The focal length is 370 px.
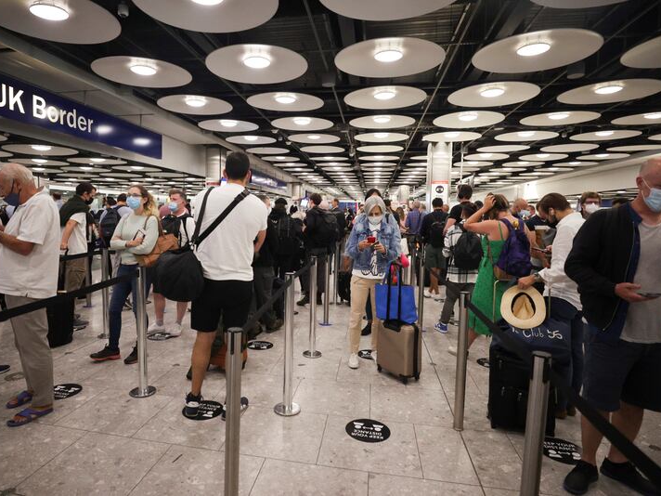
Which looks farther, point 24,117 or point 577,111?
point 577,111

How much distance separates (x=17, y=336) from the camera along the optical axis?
277 centimetres

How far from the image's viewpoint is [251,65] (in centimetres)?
576

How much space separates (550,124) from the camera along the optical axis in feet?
30.9

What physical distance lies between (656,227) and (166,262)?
9.64 feet

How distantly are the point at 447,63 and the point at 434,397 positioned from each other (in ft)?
20.2

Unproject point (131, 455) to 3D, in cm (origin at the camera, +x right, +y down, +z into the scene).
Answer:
(-129, 135, 241)

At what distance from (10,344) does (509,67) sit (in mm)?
7794

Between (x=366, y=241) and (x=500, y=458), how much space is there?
2.08 meters

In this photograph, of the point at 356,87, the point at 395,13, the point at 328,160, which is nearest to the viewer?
the point at 395,13

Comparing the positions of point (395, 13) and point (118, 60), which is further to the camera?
point (118, 60)

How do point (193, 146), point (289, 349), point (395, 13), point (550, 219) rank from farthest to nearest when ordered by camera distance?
point (193, 146)
point (395, 13)
point (550, 219)
point (289, 349)

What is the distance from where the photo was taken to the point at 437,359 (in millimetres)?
4175

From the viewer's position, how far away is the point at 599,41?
4.89m

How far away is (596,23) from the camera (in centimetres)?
629

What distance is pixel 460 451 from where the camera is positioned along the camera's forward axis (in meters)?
2.53

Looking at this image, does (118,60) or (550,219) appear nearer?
(550,219)

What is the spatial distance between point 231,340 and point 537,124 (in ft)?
34.2

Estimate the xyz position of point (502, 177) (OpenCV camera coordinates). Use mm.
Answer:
(12592, -5122, 27254)

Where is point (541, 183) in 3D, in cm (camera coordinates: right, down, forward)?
(1552, -474, 2740)

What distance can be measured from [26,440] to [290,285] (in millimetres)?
2082

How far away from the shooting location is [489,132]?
42.5 ft

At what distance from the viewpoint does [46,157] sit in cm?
1314
